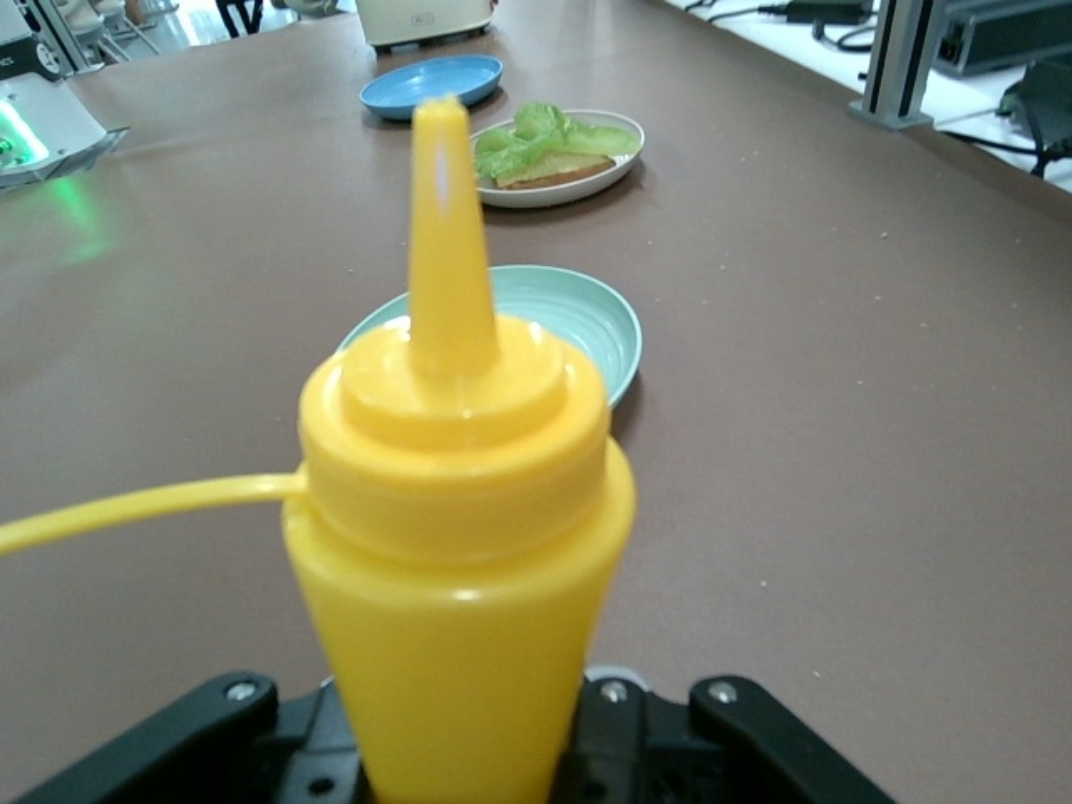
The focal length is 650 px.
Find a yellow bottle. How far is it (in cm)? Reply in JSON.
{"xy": [456, 535], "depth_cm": 7.0}
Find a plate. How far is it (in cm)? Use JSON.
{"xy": [392, 96], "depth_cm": 89.4}
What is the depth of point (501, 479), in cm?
6.9
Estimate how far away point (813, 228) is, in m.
0.505
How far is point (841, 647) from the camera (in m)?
0.263
